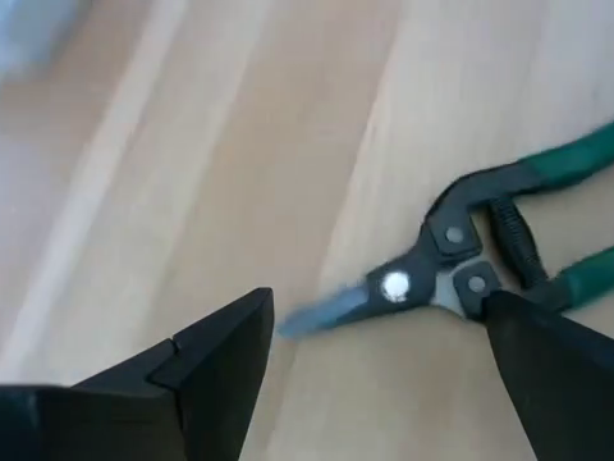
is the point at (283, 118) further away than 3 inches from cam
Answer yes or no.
Yes.
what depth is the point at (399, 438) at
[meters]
Approximately 0.112 meters.
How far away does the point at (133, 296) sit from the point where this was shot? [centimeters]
Approximately 13.7 centimeters.
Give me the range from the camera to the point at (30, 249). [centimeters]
Approximately 14.9 centimeters.
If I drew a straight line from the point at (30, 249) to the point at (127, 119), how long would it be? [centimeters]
Approximately 5.5 centimeters.
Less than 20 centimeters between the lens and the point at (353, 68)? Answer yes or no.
Yes.
